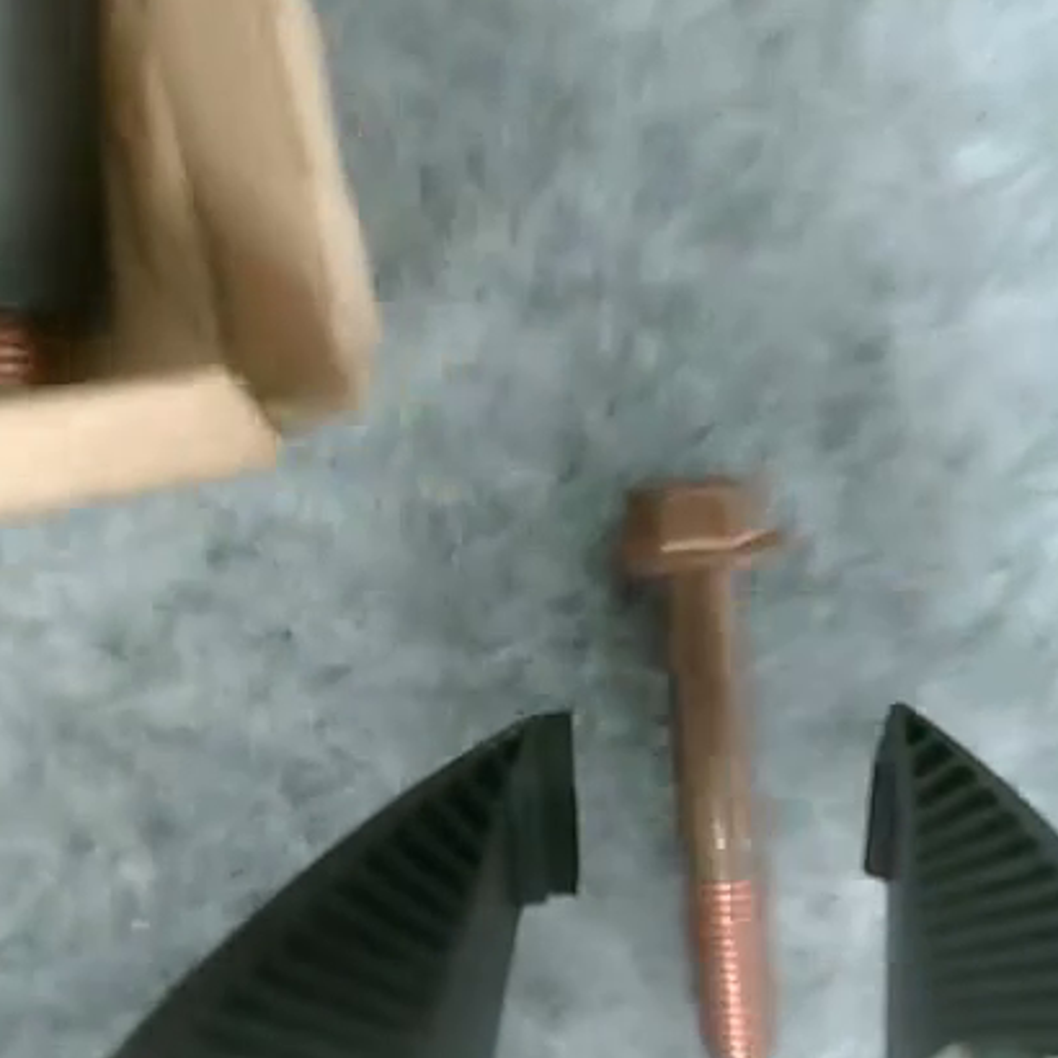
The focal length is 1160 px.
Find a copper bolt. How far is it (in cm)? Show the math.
Location: (690, 530)
Edge pixels: (701, 481), (701, 1002)
Span in the image = 1002 - 481 = 521 px
Physical span ≈ 6.8 cm
Distance from the camera = focal length × physical span / span in the image = 1160 × 6.8 / 521 = 15.1 cm
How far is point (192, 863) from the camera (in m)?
0.132
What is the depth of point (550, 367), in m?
0.143
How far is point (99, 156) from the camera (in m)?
0.117
